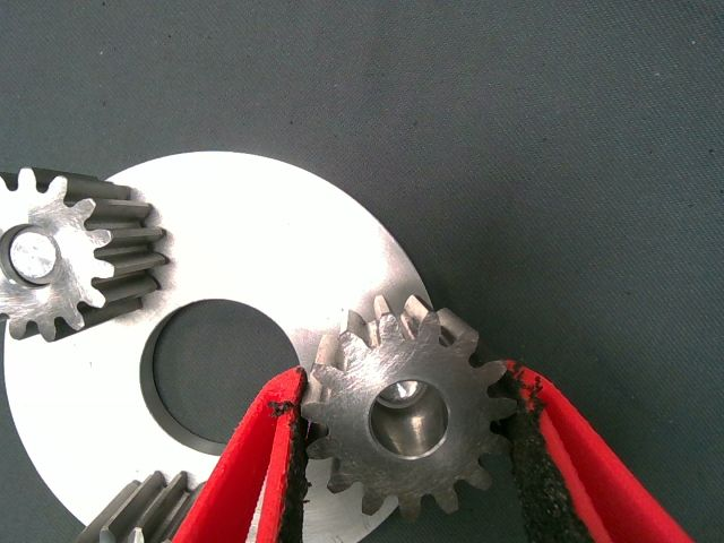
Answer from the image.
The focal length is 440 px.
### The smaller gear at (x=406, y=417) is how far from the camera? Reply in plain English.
8.9 cm or so.

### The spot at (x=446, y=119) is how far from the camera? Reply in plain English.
13.3 cm or so.

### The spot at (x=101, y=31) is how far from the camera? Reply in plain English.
13.1 cm or so.

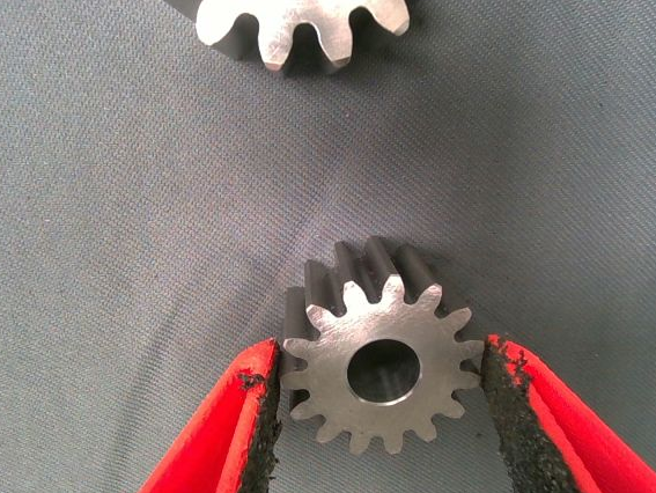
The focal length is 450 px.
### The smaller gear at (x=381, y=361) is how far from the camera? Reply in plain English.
9.6 cm or so.

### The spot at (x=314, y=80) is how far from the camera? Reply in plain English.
9.5 cm or so.

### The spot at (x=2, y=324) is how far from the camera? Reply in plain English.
10.8 cm or so.

